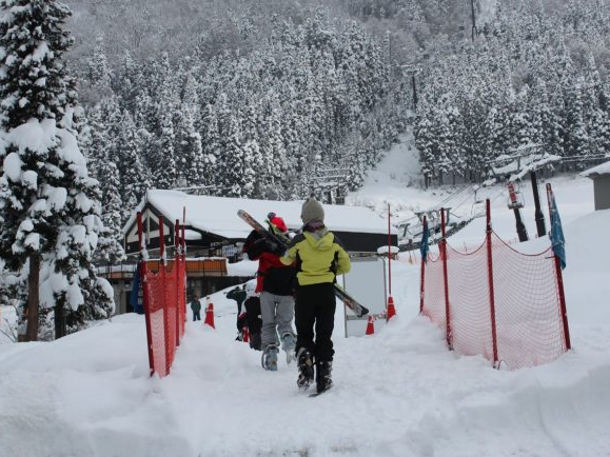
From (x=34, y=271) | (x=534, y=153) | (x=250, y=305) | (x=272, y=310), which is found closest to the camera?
(x=272, y=310)

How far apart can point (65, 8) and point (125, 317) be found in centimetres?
1556

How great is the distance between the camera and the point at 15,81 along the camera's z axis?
18.0 metres

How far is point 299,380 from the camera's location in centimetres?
592

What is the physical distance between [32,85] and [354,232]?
3358 centimetres

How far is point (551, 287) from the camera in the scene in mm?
9448

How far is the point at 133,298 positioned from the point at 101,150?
6214 cm

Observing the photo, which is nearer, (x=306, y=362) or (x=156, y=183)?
(x=306, y=362)

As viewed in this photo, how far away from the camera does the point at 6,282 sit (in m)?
18.3

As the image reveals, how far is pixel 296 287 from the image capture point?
6.25 metres

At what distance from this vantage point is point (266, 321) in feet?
24.4

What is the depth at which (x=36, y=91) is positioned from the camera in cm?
1792

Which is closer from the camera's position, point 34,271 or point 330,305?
point 330,305

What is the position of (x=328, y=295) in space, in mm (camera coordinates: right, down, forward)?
(246, 708, 6058)

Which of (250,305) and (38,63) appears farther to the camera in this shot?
(38,63)

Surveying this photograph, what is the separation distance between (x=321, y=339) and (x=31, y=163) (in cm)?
1440

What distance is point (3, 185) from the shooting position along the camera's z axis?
1660 centimetres

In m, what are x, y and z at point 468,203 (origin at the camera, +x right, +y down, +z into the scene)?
(21.75, -3.30, 75.70)

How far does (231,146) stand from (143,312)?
2703 inches

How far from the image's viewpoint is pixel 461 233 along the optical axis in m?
54.3

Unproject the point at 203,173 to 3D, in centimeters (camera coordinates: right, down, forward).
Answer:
(-1286, -704, 7325)

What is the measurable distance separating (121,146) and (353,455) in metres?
74.0

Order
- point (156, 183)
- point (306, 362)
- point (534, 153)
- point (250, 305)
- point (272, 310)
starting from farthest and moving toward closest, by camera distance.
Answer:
point (156, 183)
point (534, 153)
point (250, 305)
point (272, 310)
point (306, 362)
